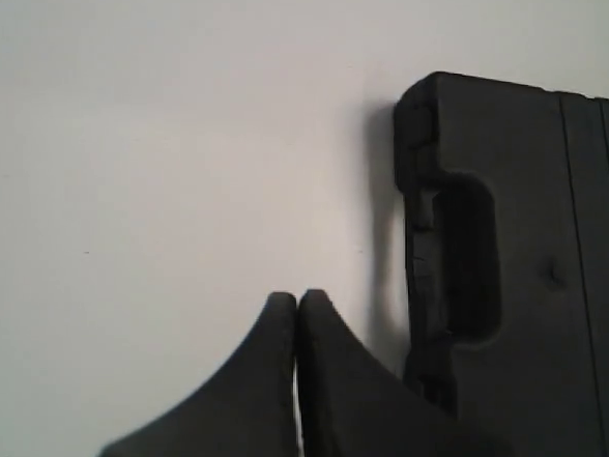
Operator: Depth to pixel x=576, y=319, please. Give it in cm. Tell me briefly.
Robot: Looks like 35.5 centimeters.
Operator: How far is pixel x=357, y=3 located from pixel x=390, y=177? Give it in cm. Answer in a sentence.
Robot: My estimate is 16.0 centimeters.
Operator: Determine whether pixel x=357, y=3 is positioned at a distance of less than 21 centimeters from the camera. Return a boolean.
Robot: False
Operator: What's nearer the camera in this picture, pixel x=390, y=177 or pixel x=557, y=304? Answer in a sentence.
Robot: Pixel x=557, y=304 is nearer the lens.
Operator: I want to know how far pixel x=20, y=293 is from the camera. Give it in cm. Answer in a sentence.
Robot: That's 31.4 centimeters.
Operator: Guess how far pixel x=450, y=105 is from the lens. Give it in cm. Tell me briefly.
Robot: Around 37.4 centimeters.
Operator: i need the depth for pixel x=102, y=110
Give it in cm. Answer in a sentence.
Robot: The camera is 35.4 centimeters from pixel x=102, y=110.
